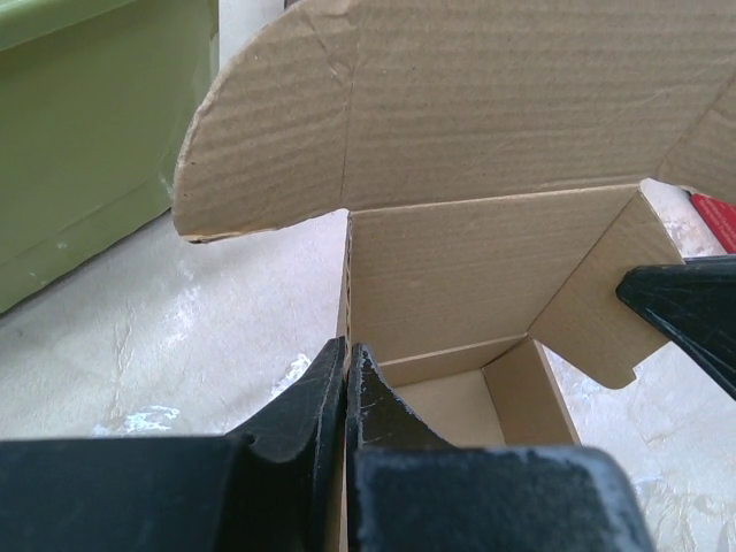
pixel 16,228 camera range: 18cm
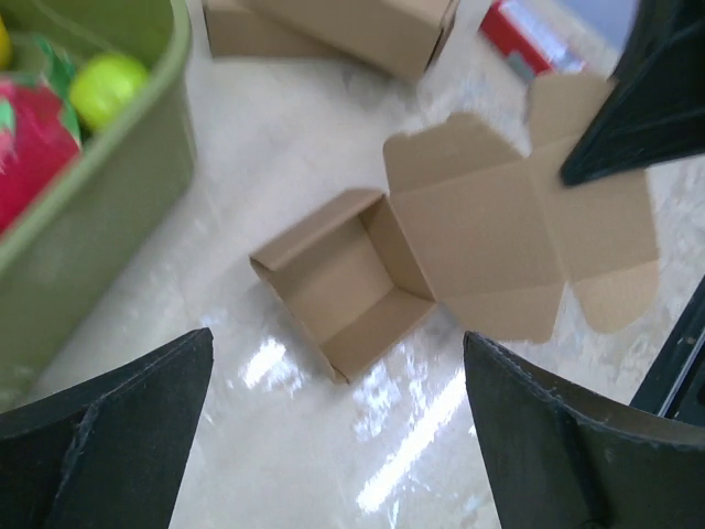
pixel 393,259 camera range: 38cm
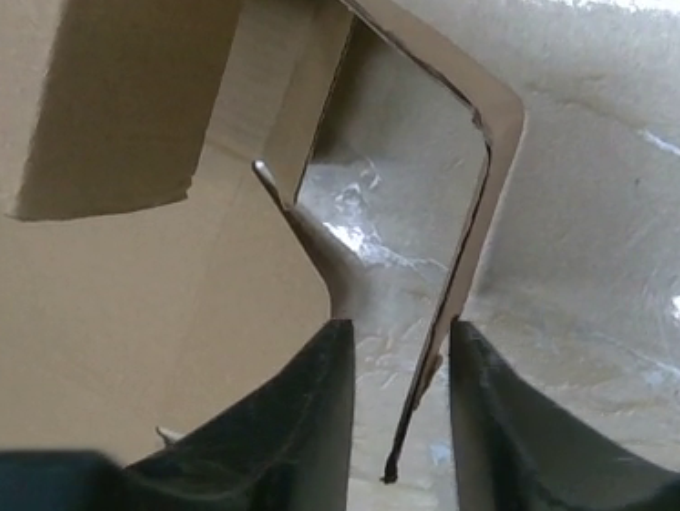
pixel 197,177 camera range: 22cm
